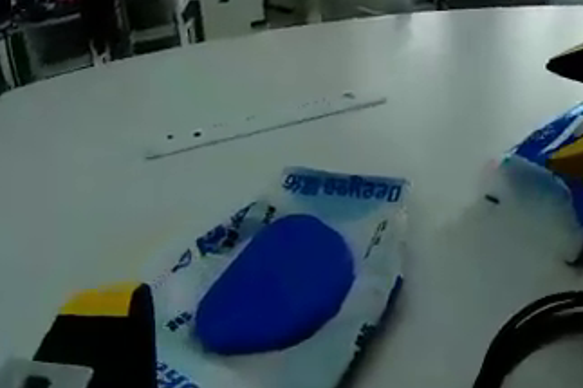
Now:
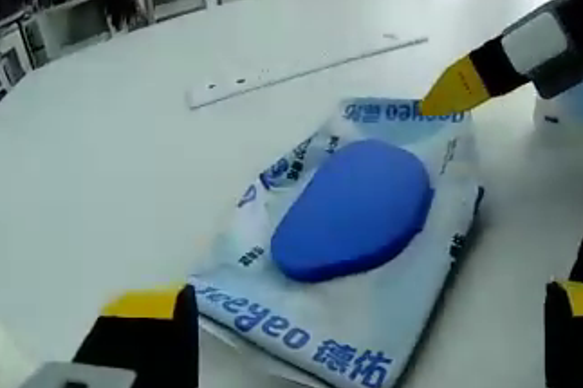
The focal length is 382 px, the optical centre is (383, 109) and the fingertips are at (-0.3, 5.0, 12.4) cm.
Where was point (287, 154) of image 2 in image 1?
[225, 221]
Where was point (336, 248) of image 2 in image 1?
[254, 323]
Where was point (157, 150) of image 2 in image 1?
[109, 200]
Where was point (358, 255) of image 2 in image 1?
[273, 333]
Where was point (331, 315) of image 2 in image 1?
[240, 387]
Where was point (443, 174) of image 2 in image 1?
[366, 258]
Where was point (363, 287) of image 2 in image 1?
[273, 365]
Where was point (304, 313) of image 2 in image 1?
[216, 382]
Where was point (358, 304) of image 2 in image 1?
[266, 380]
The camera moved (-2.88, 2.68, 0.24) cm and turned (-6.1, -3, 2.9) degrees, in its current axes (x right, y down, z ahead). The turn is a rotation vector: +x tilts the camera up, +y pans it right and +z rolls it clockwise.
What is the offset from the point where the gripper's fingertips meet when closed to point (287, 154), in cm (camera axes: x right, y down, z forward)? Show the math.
In image 1: (225, 221)
Lens distortion: too large to triangulate
Depth ~ 25.6 cm
Right of the camera ~ -6.6 cm
Down from the camera ~ 3.0 cm
Offset = (right, down, depth) - fingertips = (-6.6, 3.0, 25.6) - (-0.3, 5.0, 12.4) = (-6.3, -2.0, 13.2) cm
If I closed now, would that point be between the fingertips? no
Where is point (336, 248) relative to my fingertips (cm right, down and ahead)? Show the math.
In image 1: (254, 323)
Lens distortion: too large to triangulate
Depth ~ 17.1 cm
Right of the camera ~ -2.2 cm
Down from the camera ~ 6.5 cm
Offset = (right, down, depth) - fingertips = (-2.2, 6.5, 17.1) - (-0.3, 5.0, 12.4) = (-1.9, 1.5, 4.7) cm
If I closed now, would that point be between the fingertips? no
